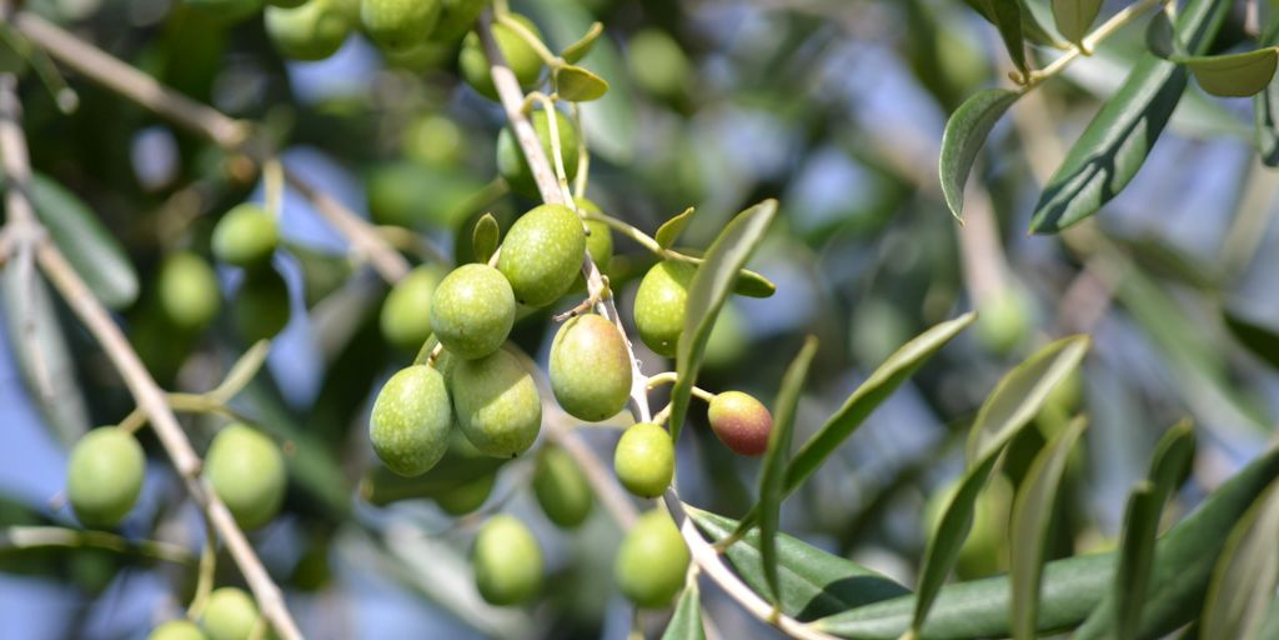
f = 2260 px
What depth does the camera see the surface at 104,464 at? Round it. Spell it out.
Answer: fifty-eight centimetres
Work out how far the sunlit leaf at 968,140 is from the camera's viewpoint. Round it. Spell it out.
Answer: forty-six centimetres
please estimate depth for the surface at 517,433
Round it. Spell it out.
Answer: forty-three centimetres
